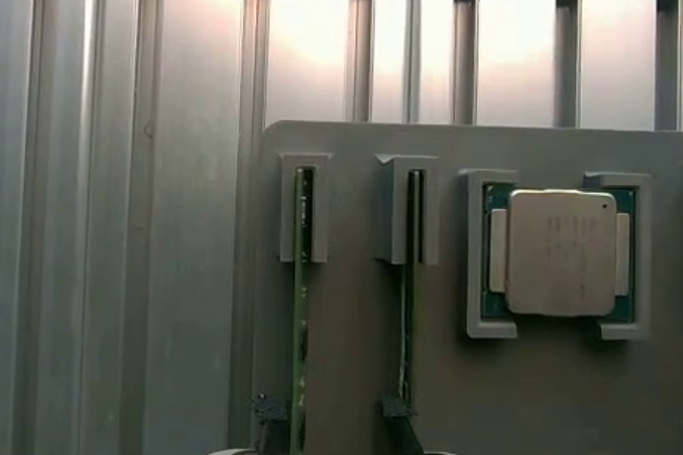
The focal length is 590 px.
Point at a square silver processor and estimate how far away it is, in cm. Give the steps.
Pixel: (560, 243)
Opposite edges: (560, 316), (562, 190)
Apparent span = √((562 - 560)² + (316 - 190)²) = 126 px
Real span ≈ 4.3 cm
Depth = focal length · real span / apparent span = 590 · 4.3 / 126 = 20.1 cm
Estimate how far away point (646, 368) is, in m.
0.21
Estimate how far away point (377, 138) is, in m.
0.21
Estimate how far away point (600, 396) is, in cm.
21.1
